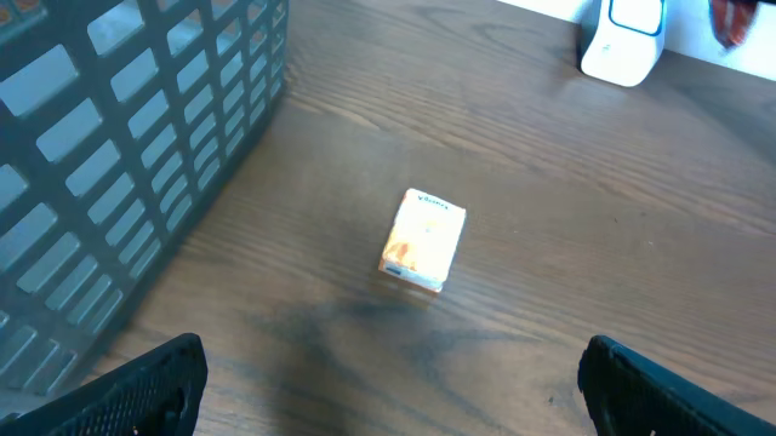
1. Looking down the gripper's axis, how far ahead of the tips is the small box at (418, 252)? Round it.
about 19 cm
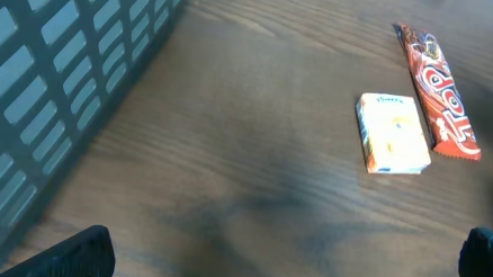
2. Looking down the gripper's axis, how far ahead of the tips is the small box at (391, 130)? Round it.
about 23 cm
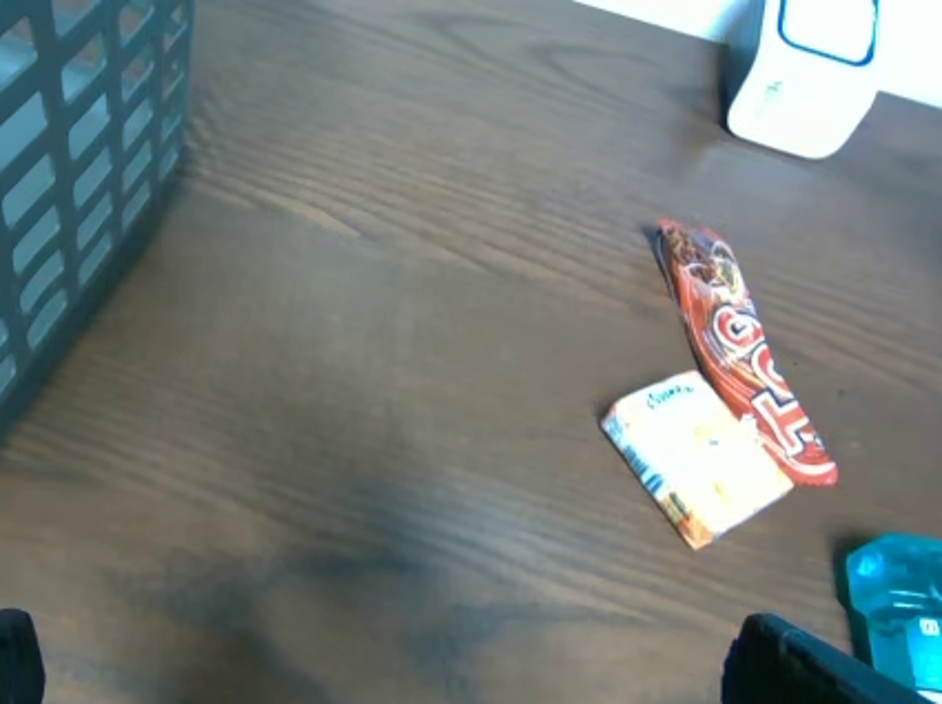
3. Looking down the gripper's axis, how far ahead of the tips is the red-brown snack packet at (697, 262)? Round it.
about 33 cm
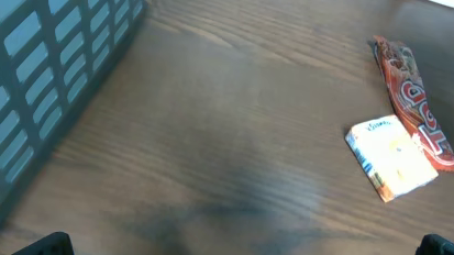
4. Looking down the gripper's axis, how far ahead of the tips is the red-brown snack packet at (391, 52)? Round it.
about 35 cm
